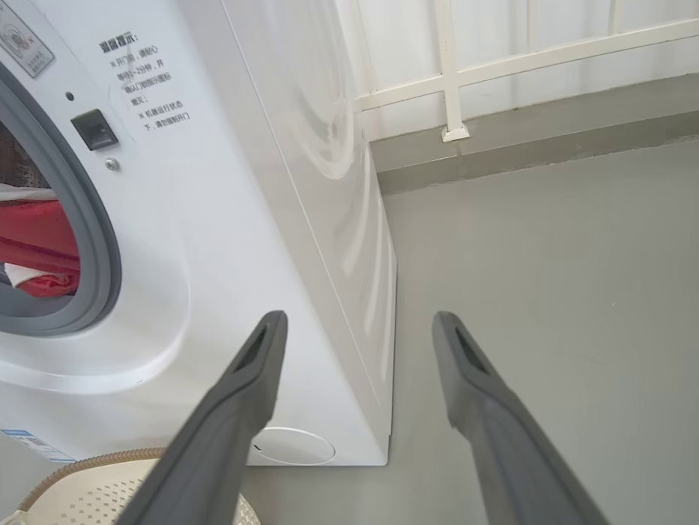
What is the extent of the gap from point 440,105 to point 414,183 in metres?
0.23

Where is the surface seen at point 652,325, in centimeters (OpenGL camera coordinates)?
(41.6, -8.7, -49.8)

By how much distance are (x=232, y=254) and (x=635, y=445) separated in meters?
0.47

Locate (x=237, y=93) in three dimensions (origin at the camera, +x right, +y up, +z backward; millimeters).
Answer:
(-64, 96, -208)

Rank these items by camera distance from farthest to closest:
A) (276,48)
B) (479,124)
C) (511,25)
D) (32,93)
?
1. (479,124)
2. (511,25)
3. (276,48)
4. (32,93)

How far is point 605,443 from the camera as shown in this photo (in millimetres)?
407

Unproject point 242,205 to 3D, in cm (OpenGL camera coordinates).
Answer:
(-6.6, 3.5, -22.6)

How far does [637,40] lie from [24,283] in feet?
4.02

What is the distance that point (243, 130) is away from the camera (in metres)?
0.21

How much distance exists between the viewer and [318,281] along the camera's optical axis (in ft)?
0.97

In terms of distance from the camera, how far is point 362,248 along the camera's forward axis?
459 millimetres

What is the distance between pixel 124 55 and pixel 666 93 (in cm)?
114.5

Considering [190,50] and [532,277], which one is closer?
[190,50]

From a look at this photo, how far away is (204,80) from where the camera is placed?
18.5 centimetres

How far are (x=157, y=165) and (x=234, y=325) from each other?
140 mm

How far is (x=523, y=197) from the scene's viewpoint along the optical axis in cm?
80.8

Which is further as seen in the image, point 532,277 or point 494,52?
point 494,52

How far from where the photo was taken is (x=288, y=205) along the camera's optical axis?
0.26m

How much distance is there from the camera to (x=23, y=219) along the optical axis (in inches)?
12.57

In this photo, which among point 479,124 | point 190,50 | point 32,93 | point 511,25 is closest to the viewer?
point 190,50

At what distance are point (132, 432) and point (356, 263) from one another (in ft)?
1.17

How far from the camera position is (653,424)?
0.41m

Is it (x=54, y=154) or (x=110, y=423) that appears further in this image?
(x=110, y=423)
